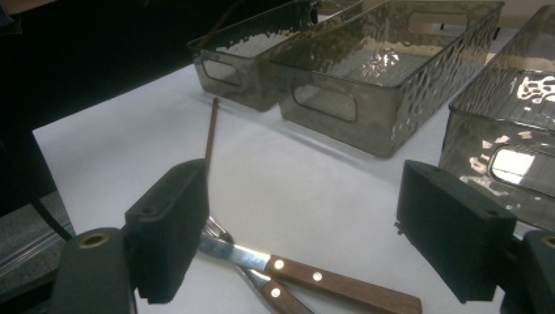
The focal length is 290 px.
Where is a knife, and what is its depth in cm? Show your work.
Pixel: (368, 296)
Edge pixels: (307, 287), (313, 267)
Size in pixels = √((313 − 307)² + (287 − 267)²) = 21 px
Physical size ≈ 1.3 cm
Depth = focal length × physical size ÷ size in pixels = 290 × 1.3 ÷ 21 = 18.0 cm
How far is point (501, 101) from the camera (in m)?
0.310
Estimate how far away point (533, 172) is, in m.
0.214
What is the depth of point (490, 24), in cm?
33.5
